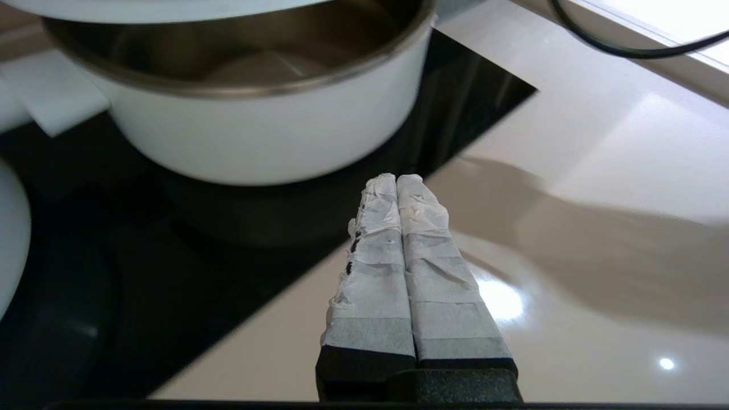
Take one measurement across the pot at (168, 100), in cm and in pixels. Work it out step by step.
True size ≈ 30.4 cm
Endpoints: (28, 109), (418, 85)
Size in pixels = √((418 − 28)² + (109 − 85)²) = 391 px
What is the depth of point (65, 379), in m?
0.237
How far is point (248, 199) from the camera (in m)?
0.322
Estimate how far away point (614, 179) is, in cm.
36.4
